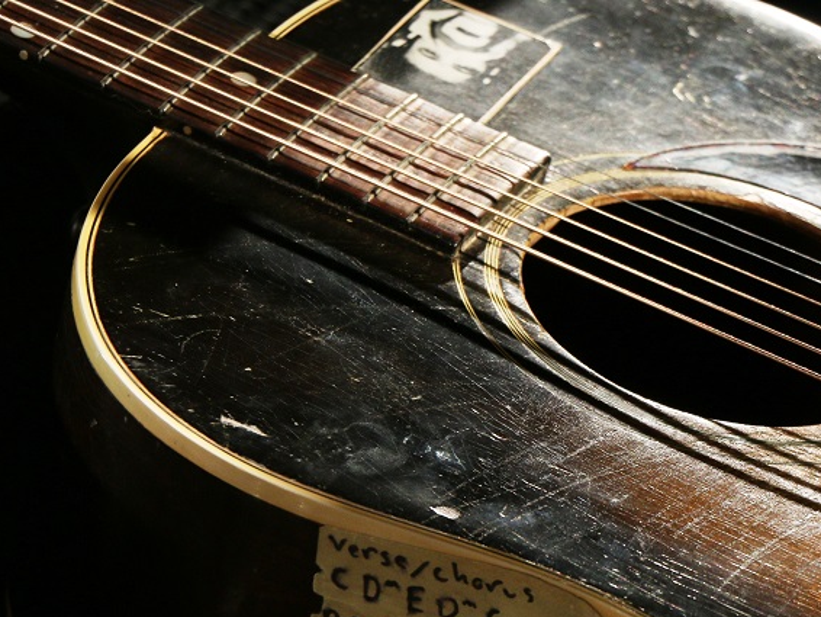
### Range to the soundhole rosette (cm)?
It's about 58.1 cm away.

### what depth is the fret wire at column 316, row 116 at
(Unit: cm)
The depth is 57.1 cm.

